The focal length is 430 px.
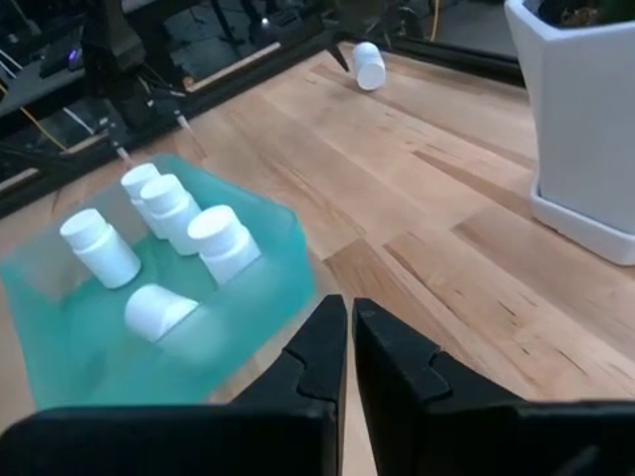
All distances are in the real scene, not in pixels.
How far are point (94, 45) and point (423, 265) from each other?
1.874 ft

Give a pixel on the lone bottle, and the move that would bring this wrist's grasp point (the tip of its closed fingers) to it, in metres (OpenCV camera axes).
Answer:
(367, 65), offset (0.054, -0.238, 0.431)

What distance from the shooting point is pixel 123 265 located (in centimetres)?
39.5

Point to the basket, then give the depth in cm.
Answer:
(279, 251), 26.5 cm

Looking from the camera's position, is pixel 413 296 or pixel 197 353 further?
pixel 413 296

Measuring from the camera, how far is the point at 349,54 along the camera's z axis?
0.69 metres

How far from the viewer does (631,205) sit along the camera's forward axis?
22.5 centimetres

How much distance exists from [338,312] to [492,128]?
14.33 inches

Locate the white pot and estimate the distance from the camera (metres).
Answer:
(617, 126), 0.203 metres

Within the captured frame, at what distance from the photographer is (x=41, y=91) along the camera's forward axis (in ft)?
3.44

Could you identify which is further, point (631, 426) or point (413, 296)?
point (413, 296)

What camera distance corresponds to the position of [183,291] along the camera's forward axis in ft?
1.20

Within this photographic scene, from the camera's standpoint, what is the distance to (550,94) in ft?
0.70

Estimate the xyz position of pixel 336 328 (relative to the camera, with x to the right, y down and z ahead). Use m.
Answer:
(0.004, 0.018, 0.084)

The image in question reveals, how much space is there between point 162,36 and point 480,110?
96.3 centimetres

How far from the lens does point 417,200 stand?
1.163ft

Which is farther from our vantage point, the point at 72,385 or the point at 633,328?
the point at 72,385

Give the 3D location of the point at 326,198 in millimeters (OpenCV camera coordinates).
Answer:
(8, -36, 400)

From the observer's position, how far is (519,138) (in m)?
0.37

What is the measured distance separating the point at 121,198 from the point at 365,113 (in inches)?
11.44
